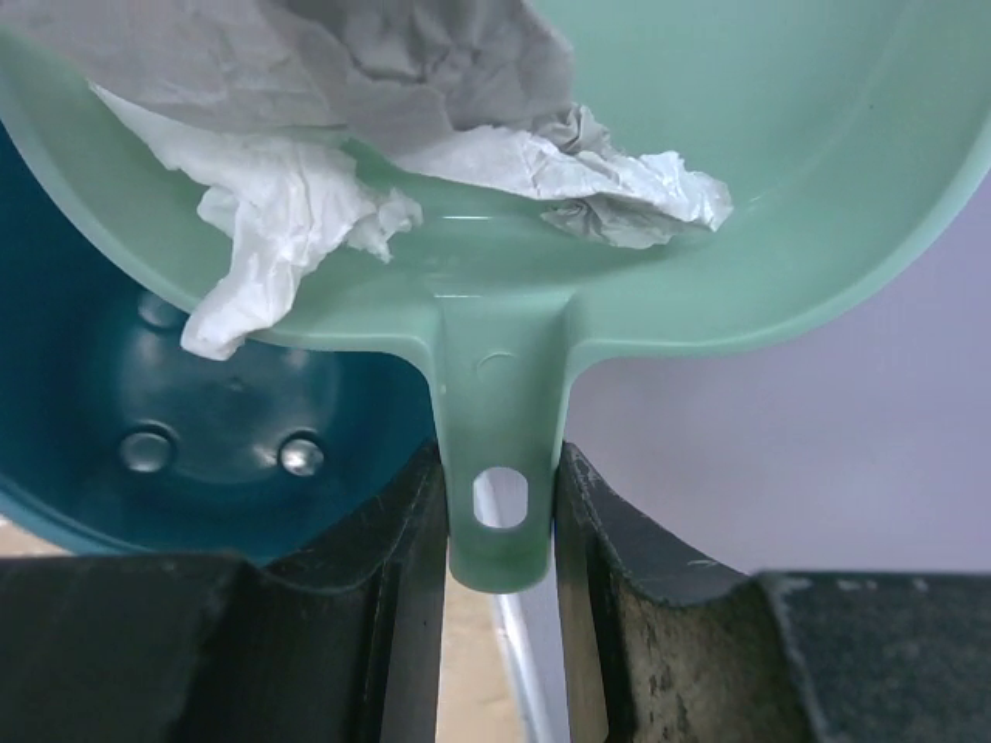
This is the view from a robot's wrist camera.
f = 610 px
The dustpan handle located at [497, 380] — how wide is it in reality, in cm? 2.4 centimetres
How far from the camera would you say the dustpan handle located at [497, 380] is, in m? 0.115 metres
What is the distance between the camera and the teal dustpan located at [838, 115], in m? 0.114 metres
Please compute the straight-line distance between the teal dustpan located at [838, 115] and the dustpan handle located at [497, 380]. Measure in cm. 8.1 centimetres
